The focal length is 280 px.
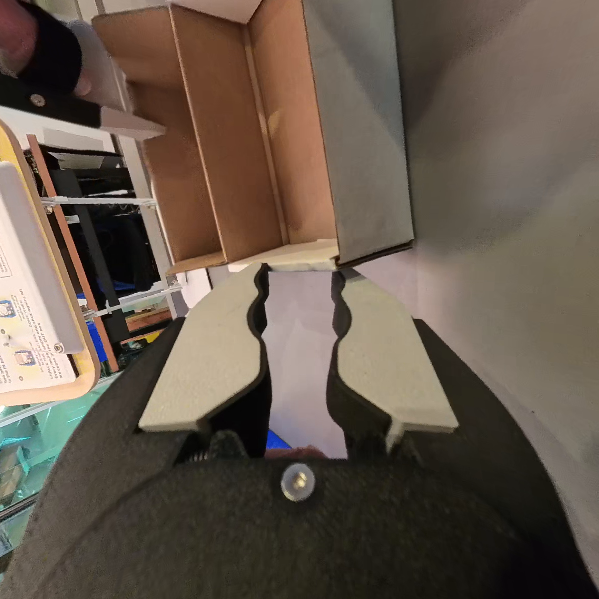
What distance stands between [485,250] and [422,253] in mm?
27

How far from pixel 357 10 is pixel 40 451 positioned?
6004mm

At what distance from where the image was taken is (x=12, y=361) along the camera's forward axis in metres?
0.355

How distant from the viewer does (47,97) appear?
154 millimetres

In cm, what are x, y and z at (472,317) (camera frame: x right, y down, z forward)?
(7.8, 0.8, 12.5)

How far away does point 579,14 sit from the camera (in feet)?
0.245

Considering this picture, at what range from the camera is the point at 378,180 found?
11.4 cm

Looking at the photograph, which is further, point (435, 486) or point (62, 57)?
point (62, 57)

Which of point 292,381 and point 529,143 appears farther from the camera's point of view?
point 292,381

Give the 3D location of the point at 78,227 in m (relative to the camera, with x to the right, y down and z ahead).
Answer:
(-1.184, -0.393, 1.492)

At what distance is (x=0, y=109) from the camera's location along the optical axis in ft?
10.485

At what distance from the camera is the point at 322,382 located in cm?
23.9

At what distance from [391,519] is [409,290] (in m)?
0.116

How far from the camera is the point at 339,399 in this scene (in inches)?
2.83

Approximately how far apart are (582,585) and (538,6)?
14.0 cm

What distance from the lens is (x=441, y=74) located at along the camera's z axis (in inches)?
4.12

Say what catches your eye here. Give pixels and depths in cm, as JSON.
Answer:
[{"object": "grey table", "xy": [525, 173], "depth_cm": 9.5}]

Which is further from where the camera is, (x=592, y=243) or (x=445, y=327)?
(x=445, y=327)
